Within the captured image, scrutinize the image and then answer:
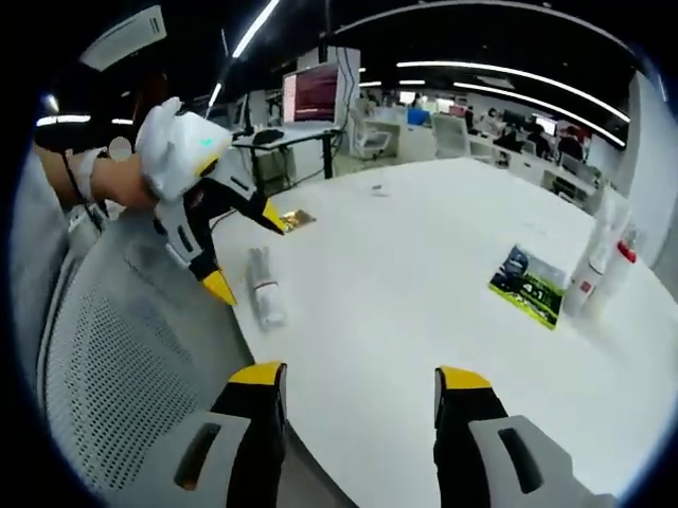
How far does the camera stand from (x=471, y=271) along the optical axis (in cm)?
28.1

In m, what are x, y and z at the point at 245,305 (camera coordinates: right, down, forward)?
(-0.128, 0.048, 0.242)

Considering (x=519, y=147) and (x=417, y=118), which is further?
(x=417, y=118)

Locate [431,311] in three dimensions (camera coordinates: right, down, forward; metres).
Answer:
(0.087, 0.051, 0.232)

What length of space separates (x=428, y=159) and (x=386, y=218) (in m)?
2.291

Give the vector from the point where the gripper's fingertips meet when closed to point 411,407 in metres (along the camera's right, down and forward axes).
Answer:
(0.037, 0.062, 0.025)

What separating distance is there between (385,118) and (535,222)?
10.294ft

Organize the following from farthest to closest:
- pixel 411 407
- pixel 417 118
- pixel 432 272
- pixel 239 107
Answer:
pixel 417 118 → pixel 239 107 → pixel 432 272 → pixel 411 407

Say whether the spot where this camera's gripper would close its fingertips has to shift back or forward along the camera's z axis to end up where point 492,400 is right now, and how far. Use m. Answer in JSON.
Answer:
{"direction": "back", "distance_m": 0.061}

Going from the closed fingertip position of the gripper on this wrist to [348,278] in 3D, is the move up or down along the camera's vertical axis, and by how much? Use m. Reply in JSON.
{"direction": "up", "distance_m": 0.039}

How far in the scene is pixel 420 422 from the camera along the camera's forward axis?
0.142 meters

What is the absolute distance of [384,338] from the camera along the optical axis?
209 millimetres

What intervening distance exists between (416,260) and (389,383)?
0.178m

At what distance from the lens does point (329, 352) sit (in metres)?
0.197

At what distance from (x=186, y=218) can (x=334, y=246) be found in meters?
0.212

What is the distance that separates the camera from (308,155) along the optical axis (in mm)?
1779

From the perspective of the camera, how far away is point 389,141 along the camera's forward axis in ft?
8.879

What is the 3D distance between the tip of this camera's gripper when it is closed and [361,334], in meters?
0.086

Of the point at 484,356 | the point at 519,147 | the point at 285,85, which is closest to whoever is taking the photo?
the point at 484,356

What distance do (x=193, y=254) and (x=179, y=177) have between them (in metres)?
0.076

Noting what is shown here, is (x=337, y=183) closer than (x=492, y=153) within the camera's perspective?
Yes

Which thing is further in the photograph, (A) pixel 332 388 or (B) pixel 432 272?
(B) pixel 432 272

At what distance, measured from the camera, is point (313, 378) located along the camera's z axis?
0.581 ft

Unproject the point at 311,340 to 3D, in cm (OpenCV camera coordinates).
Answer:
(-4.0, 7.3, 20.9)

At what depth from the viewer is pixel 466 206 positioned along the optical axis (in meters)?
0.451

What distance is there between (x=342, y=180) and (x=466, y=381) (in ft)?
1.868

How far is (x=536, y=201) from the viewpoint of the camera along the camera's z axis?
1.776 feet
